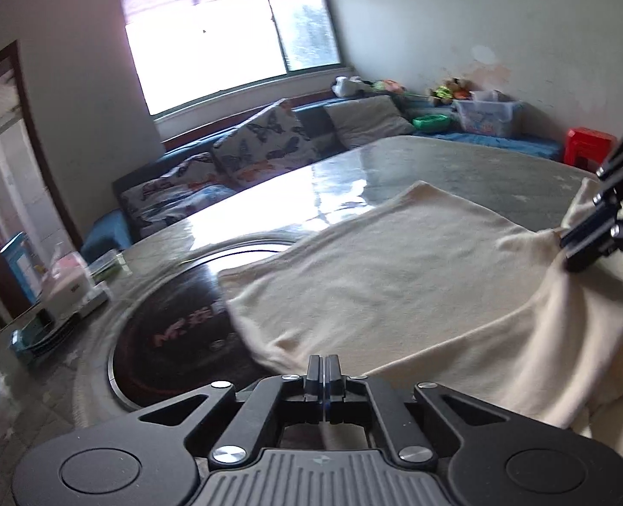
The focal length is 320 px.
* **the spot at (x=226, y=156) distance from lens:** 1903 millimetres
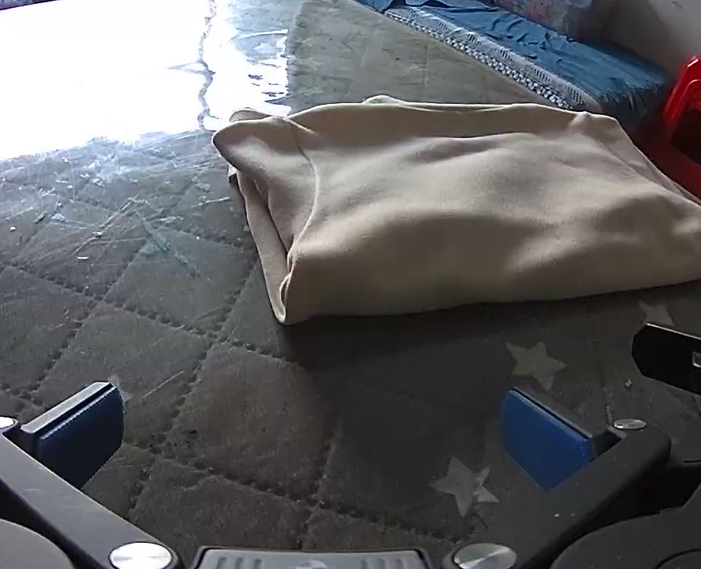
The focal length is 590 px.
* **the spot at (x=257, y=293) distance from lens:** 241 millimetres
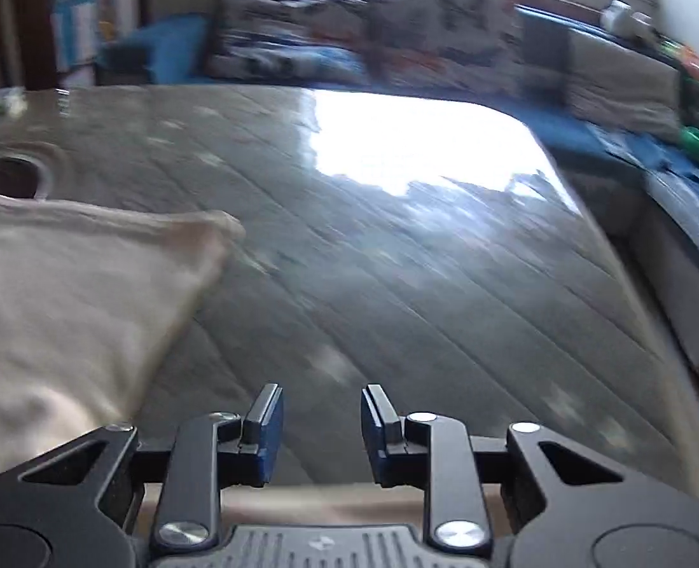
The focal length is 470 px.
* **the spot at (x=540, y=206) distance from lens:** 389 millimetres
